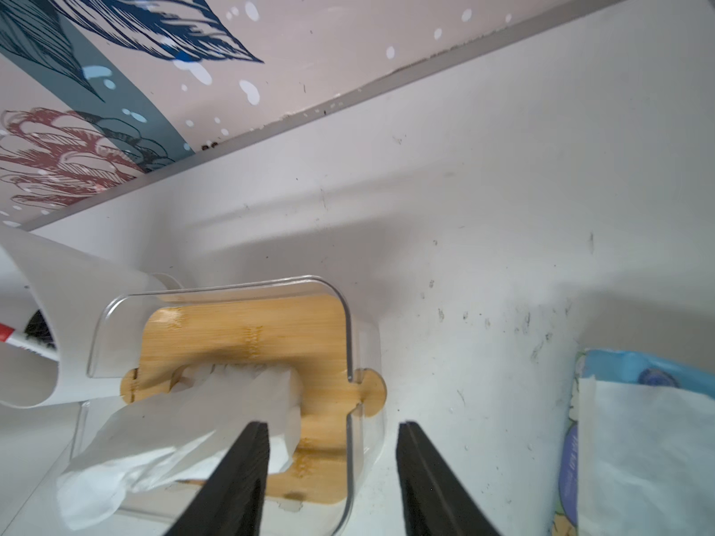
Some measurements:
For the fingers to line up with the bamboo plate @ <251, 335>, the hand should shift 5 centimeters left.
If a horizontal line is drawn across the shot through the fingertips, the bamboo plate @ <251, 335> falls above it.
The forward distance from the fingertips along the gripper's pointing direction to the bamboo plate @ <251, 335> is 10 centimeters.
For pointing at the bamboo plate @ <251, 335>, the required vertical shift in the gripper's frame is down.
